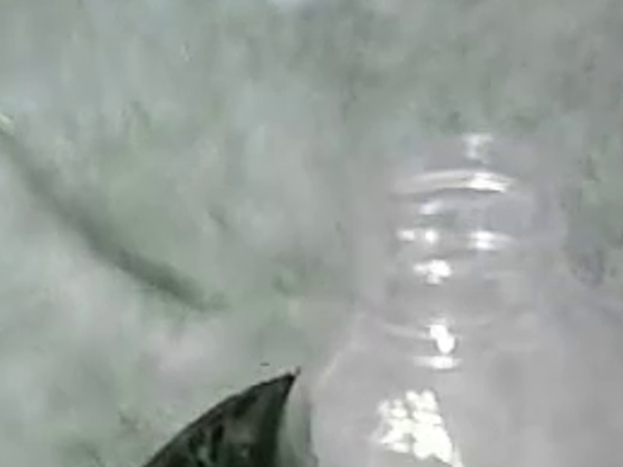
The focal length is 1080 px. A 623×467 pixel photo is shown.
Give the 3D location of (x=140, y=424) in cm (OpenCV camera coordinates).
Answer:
(-3.0, 3.4, 20.2)

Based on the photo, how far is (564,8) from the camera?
18.5 cm

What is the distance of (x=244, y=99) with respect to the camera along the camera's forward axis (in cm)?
19.2

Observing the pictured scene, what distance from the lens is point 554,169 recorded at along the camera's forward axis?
189 mm

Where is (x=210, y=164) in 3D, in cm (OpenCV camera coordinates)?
(-1.7, -1.2, 19.5)

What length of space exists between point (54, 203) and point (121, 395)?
3.6 centimetres

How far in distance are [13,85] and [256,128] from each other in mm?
41

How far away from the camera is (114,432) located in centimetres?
20.3

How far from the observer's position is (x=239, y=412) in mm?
124

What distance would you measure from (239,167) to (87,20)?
1.37 inches

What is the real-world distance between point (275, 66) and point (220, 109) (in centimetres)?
1.2

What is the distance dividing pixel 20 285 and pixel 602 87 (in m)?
0.11

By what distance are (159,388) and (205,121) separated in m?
0.05

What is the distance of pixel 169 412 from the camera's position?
201 millimetres

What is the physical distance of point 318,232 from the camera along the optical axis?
0.638 ft

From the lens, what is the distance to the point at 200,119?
19.4cm

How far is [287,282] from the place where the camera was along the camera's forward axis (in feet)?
0.64

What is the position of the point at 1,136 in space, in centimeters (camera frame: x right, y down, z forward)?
(-5.2, -1.7, 19.7)
